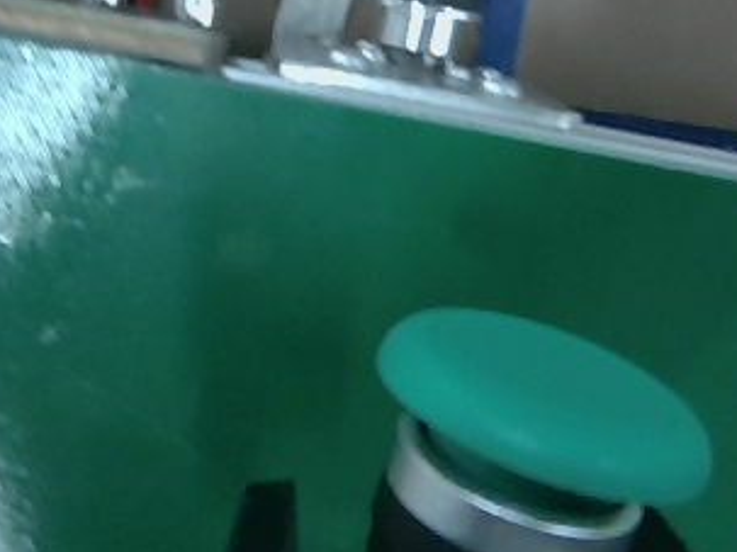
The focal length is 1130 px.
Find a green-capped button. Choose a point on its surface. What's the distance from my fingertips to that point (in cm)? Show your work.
Where the fingertips would meet: at (437, 545), depth ≈ 16.0 cm
Green-capped button: at (514, 390), depth ≈ 13.3 cm
Ahead = object depth - fingertip depth = 13.3 - 16.0 = -2.7 cm
Right of the fingertips ≈ 0.7 cm
Down from the fingertips ≈ -2.8 cm
Total distance = √(ahead² + right² + down²) = √((-2.7)² + 0.7² + (-2.8)²) = 4.0 cm
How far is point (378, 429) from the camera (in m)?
0.177
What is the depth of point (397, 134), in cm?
17.0
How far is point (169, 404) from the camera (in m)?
0.175
